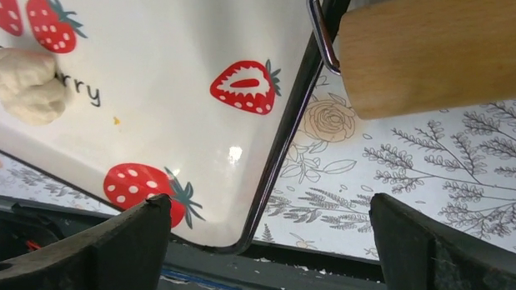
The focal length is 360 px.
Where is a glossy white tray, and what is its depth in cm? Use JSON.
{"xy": [177, 45], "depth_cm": 18.0}
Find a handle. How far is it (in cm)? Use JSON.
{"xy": [508, 34], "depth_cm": 9.6}
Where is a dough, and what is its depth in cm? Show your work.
Position in the image: (27, 87)
Endpoints: (13, 48), (40, 124)
Span in pixels = √((40 − 13)² + (124 − 48)²) = 81 px
Real span ≈ 4.7 cm
Depth = focal length × real span / span in pixels = 360 × 4.7 / 81 = 20.9 cm
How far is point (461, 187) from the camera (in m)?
0.180
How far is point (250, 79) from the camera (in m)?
0.178
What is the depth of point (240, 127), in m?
0.201
